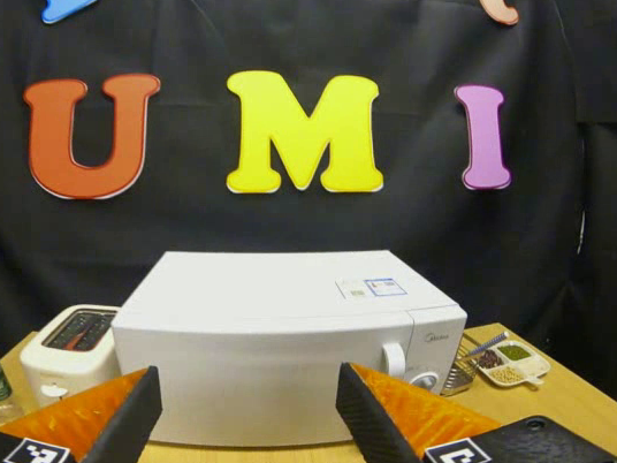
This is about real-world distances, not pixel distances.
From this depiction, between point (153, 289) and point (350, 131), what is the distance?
1.806 feet

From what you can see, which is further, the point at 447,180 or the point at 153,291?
the point at 447,180

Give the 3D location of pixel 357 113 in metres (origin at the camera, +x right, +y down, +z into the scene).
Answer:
(0.112, -0.287, 0.757)

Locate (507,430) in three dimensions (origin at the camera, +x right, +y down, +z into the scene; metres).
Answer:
(0.060, 0.065, 0.080)

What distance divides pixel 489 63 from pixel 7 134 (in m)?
1.169

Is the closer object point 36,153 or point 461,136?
point 36,153

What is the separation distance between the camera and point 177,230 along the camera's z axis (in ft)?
2.310

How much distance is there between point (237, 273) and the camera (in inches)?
19.35

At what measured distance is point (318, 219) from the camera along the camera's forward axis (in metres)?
0.780

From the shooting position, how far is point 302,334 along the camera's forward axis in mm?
356

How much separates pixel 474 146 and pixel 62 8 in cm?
103.5

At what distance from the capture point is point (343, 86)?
73.8cm

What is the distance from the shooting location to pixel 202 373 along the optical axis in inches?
13.78

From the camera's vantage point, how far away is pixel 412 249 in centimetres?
82.6

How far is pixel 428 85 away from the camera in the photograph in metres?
0.779

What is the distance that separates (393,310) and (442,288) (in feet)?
1.746

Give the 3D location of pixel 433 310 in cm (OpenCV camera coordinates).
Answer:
(14.3, 10.2, 39.4)

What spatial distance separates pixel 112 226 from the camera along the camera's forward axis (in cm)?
66.2

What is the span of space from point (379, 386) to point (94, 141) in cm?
72.2

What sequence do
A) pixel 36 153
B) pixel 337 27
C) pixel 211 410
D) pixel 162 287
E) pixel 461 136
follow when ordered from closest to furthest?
pixel 211 410 < pixel 162 287 < pixel 36 153 < pixel 337 27 < pixel 461 136

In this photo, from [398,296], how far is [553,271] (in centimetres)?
82.6

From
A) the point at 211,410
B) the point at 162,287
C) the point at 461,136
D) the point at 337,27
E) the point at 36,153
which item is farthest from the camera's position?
the point at 461,136

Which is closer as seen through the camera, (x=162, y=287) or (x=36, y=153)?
(x=162, y=287)
